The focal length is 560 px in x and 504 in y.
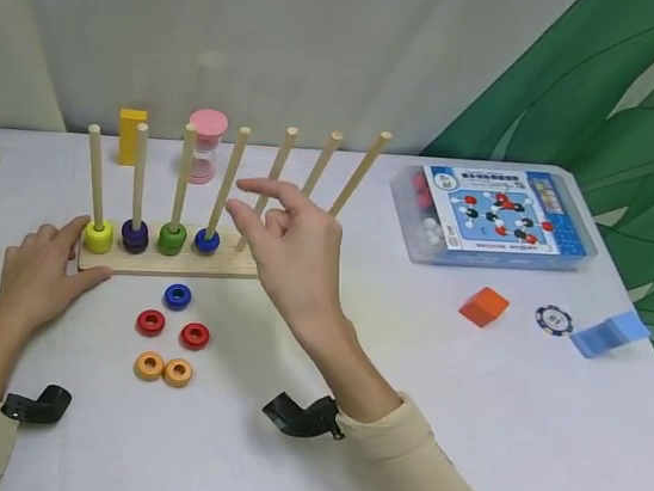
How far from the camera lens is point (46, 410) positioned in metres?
0.446

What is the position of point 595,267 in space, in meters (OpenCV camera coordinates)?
(0.300, 0.030, 0.767)

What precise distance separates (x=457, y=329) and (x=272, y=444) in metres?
0.264

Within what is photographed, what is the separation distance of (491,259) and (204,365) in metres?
0.362

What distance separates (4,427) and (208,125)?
388mm

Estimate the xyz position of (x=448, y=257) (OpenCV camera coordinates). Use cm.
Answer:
(13.0, 1.5, 69.3)

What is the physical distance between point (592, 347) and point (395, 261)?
0.225 m

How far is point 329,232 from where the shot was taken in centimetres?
44.5

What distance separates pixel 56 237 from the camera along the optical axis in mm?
528

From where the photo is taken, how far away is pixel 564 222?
2.463 ft

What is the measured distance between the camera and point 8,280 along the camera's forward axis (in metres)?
0.476

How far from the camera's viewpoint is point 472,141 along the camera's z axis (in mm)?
816

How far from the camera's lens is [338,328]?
44.0 cm

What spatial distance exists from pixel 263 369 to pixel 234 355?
32mm

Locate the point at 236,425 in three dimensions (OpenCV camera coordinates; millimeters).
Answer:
(-84, 190, 528)

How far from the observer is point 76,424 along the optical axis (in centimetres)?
47.3

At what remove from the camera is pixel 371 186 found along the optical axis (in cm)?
75.2
